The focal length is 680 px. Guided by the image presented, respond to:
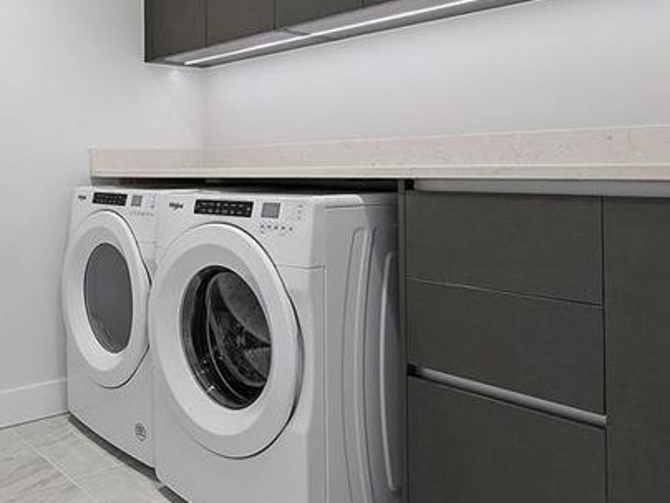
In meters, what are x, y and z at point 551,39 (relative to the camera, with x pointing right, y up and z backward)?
(0.61, 0.64, -2.16)

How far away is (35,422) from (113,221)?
3.08 feet

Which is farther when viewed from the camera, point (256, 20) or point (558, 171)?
point (256, 20)

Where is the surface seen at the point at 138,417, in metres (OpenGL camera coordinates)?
(-0.64, -0.54, -2.18)

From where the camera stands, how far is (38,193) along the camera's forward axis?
8.15 feet

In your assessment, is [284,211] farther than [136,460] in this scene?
No

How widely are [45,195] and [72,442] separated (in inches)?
36.6

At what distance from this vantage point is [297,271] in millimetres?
1621

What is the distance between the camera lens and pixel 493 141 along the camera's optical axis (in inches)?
88.3

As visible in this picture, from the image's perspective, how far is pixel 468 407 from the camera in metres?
1.60

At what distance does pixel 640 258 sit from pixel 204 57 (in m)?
2.06

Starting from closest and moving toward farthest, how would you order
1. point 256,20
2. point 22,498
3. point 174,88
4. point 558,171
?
point 558,171 < point 22,498 < point 256,20 < point 174,88

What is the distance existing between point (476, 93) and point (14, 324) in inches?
72.9

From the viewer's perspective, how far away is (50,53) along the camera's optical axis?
8.09 ft

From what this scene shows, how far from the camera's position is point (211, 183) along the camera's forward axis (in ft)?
8.16

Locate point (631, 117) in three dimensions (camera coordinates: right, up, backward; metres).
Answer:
(0.76, 0.37, -2.04)

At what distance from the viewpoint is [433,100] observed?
7.98 ft

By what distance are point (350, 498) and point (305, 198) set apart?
726 mm

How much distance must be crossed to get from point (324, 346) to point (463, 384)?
30 centimetres

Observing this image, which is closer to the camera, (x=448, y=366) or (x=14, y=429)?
(x=448, y=366)

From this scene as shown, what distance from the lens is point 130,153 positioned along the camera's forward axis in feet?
8.80

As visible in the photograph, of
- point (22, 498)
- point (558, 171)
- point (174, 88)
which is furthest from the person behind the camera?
point (174, 88)

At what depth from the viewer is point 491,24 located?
7.46ft
